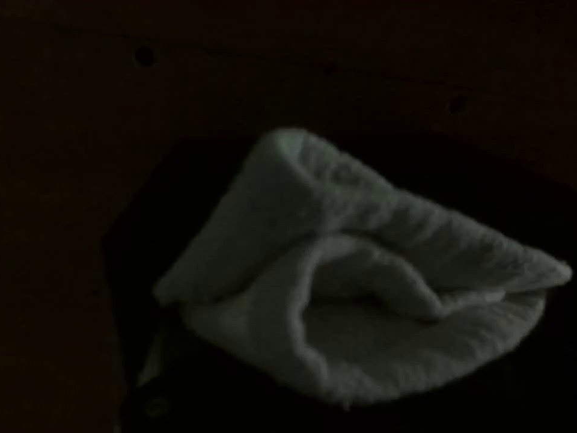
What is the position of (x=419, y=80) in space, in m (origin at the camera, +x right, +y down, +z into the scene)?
(0.066, -0.068, 0.222)

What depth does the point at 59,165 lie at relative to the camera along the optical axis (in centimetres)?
22.4

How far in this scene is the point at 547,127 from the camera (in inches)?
9.27

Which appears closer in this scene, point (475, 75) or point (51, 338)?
point (475, 75)

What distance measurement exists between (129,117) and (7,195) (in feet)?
0.255

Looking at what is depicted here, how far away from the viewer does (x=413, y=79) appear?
221mm

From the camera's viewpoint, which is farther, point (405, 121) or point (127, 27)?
point (405, 121)

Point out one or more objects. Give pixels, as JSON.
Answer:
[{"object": "white towel", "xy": [357, 289]}, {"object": "black basket", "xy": [142, 277]}]

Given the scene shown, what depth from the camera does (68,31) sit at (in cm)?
20.3

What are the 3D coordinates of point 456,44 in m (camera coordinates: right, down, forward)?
(0.082, -0.084, 0.217)

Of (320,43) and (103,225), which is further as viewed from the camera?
(103,225)

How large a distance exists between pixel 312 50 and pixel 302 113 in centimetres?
3.0

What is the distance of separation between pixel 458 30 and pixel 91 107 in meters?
0.182

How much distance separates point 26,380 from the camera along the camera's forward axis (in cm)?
27.1

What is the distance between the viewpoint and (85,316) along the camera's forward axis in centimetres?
25.8

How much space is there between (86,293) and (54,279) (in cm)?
1.9

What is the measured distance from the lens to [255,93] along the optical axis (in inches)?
8.60

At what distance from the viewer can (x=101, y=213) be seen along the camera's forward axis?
23.5cm
